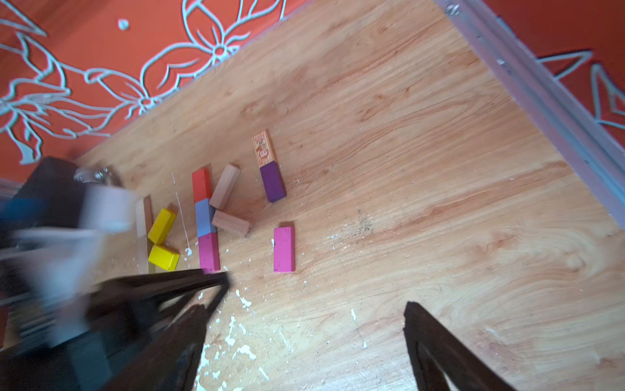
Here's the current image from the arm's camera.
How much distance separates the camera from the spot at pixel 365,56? Around 380 millimetres.
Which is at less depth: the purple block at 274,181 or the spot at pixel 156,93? I'd say the purple block at 274,181.
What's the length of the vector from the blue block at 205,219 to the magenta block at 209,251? Best guess: 55 millimetres.
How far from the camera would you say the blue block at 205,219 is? Somewhere near 390 millimetres.
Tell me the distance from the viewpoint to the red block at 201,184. The red block at 201,184 sits about 415 millimetres away.
